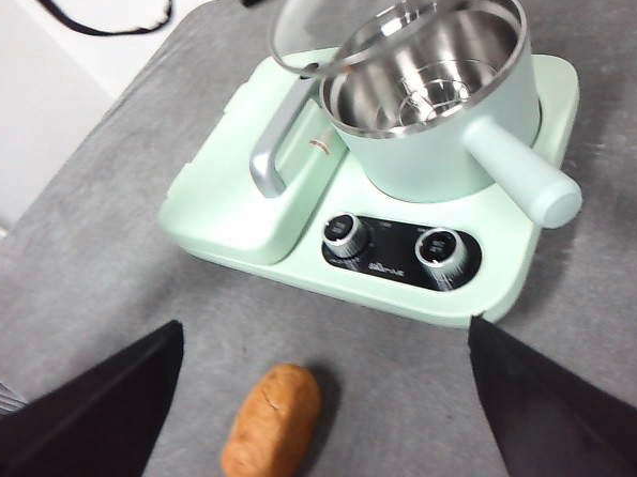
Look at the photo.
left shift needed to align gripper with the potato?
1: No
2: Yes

2

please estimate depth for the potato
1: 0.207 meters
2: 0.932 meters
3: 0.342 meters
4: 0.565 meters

3

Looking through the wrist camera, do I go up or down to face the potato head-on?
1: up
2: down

2

